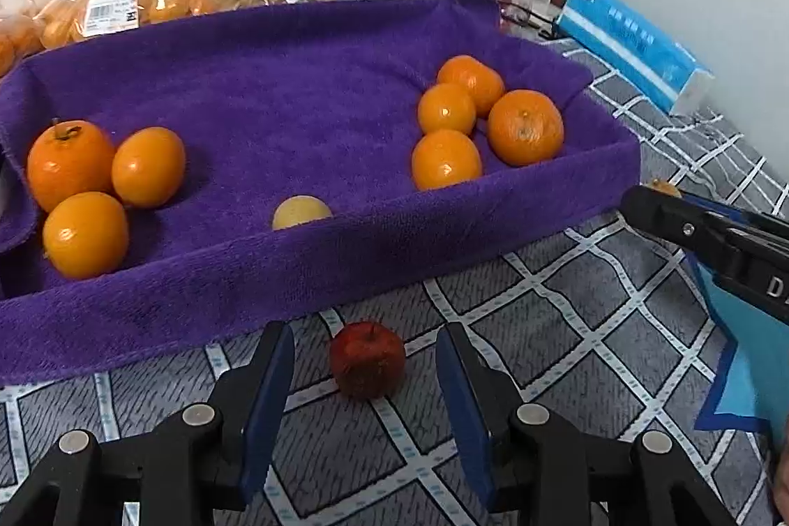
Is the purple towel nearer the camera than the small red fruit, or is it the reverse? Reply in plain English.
Of the purple towel and the small red fruit, nearest the camera position is the small red fruit.
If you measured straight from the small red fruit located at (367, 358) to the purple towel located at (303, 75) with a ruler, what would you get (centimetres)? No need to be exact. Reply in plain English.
The straight-line distance between the small red fruit and the purple towel is 20 cm.
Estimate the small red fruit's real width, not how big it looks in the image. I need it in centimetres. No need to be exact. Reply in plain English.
The small red fruit is roughly 2 cm across.
